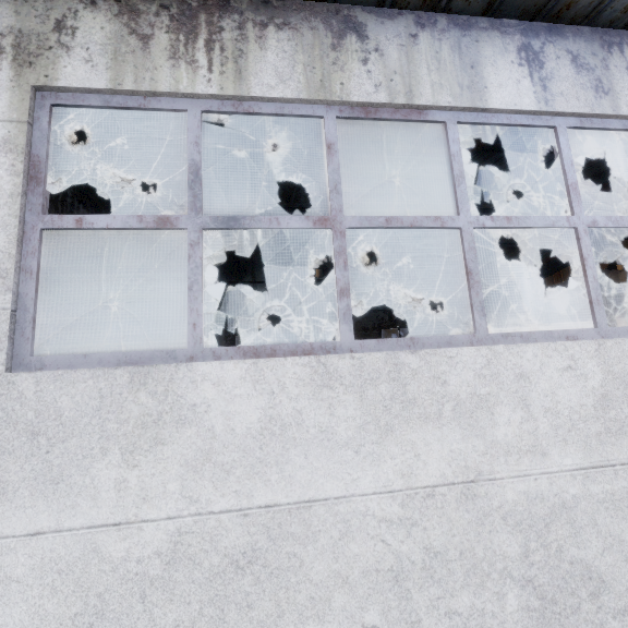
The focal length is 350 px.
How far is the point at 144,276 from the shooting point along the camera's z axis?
27.9 ft

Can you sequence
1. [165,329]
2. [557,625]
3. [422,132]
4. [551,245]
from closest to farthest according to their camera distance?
[557,625] → [422,132] → [165,329] → [551,245]

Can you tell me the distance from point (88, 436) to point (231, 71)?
2905 millimetres

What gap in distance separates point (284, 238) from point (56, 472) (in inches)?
348

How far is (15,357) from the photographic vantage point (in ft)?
7.55

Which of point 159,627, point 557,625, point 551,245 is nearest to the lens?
point 159,627

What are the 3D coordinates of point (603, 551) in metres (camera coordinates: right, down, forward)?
(2.10, 1.72, 2.54)

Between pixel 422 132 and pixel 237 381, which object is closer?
pixel 237 381

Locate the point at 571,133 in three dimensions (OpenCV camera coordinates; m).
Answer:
(4.00, -2.80, 5.36)

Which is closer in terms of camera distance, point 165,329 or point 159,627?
point 159,627

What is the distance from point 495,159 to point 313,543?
6.51 metres

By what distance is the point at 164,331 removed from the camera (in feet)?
32.8

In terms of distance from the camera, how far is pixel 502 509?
2.50 m

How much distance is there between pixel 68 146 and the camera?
5082mm

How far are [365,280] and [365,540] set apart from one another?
12.9 m

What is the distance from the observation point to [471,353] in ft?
8.75

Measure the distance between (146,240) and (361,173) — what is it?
5635mm

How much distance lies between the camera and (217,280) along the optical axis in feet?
44.9

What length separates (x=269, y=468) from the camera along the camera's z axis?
2.34m

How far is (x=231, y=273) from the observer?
13054 mm

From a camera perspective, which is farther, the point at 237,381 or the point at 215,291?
the point at 215,291

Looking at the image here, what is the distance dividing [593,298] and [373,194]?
5.16 meters

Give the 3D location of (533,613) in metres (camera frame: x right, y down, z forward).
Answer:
(1.50, 2.04, 2.40)
